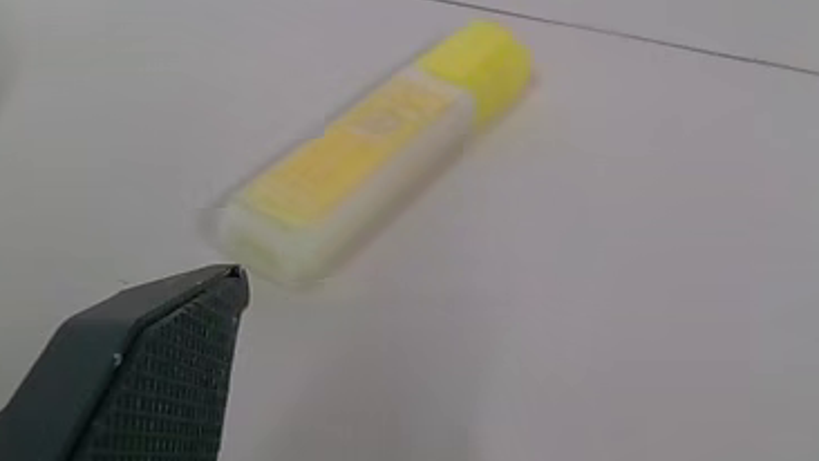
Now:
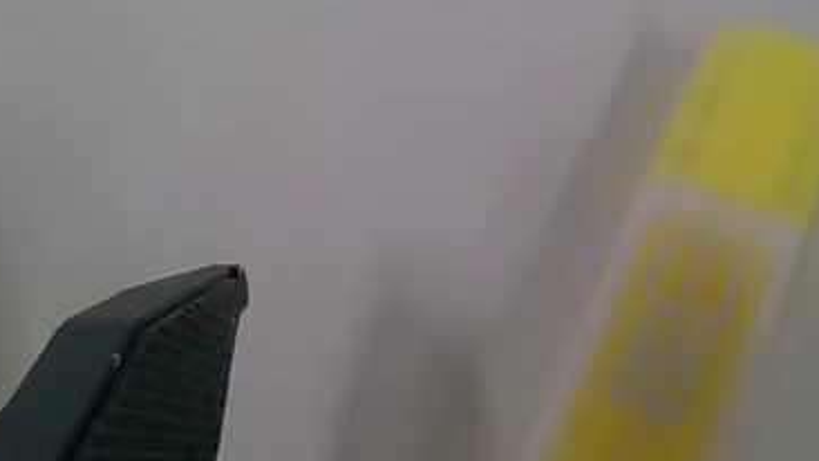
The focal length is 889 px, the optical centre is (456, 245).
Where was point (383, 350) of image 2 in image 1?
[228, 131]
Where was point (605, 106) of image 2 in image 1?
[391, 66]
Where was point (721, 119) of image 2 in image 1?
[443, 62]
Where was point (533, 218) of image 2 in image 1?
[332, 99]
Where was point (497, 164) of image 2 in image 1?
[321, 77]
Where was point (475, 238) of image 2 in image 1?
[296, 101]
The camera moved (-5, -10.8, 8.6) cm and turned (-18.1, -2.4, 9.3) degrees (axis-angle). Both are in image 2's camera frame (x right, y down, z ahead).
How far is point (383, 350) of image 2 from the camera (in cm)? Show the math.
Match in image 1: (228, 131)
Lens distortion: small
With the camera's turn undone = (228, 131) rotated by (18.1, 2.4, -9.3) degrees = (208, -132)
Shift in y = -132 - 350 = -482 px
Pixels from centre = -132 - 245 = -377 px
Depth = (focal length * move down - pixels from centre * move ahead) / shift = (889 * (-10.8) - (-377) * 8.6) / (-482) = (-9601.2 - (-3242.2)) / (-482) = -6359 / (-482) = 13.2 cm
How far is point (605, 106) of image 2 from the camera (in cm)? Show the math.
Match in image 1: (391, 66)
Lens distortion: small
With the camera's turn undone = (391, 66) rotated by (18.1, 2.4, -9.3) degrees = (367, -243)
Shift in y = -243 - 106 = -349 px
Pixels from centre = -243 - 245 = -488 px
Depth = (focal length * move down - pixels from centre * move ahead) / shift = (889 * (-10.8) - (-488) * 8.6) / (-349) = (-9601.2 - (-4196.8)) / (-349) = -5404.4 / (-349) = 15.5 cm
